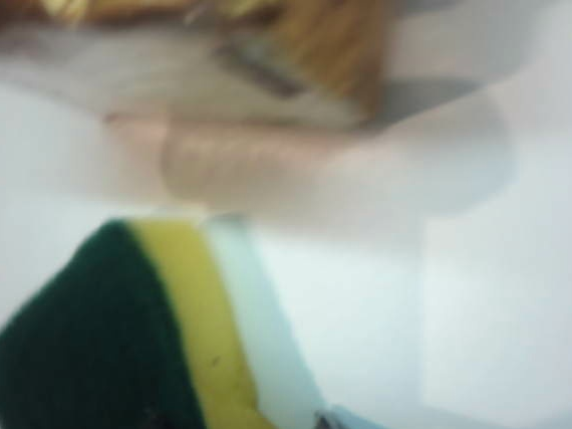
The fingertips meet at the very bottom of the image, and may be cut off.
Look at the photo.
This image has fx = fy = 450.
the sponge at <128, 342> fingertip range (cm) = 2.9
